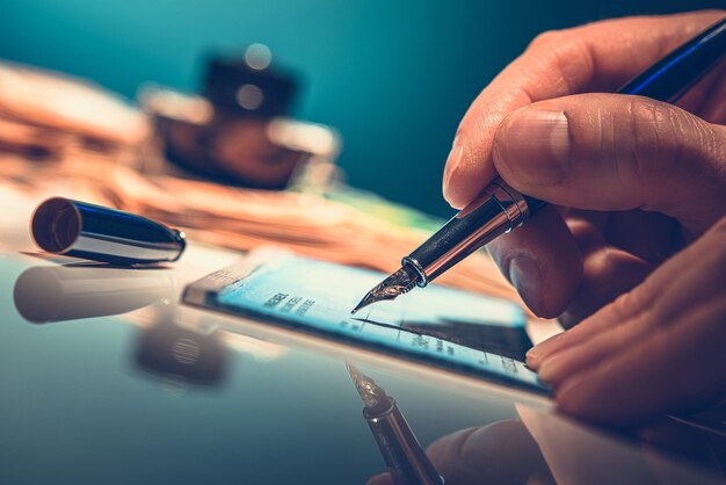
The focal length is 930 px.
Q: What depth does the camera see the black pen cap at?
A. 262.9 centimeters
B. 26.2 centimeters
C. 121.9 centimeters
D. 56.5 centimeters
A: B
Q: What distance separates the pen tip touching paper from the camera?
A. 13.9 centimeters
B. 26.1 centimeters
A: B
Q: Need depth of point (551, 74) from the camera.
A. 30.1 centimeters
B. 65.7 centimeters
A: A
